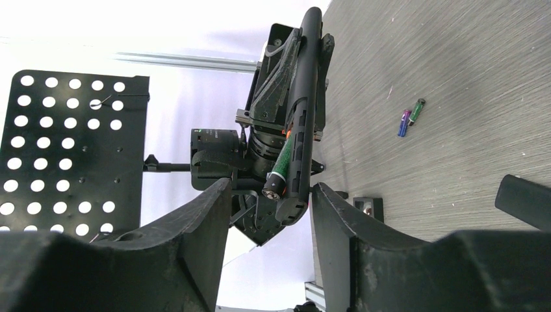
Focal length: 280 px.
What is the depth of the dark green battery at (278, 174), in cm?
14.8
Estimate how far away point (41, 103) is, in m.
0.568
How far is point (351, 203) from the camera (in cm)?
60.7
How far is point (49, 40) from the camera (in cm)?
84.4
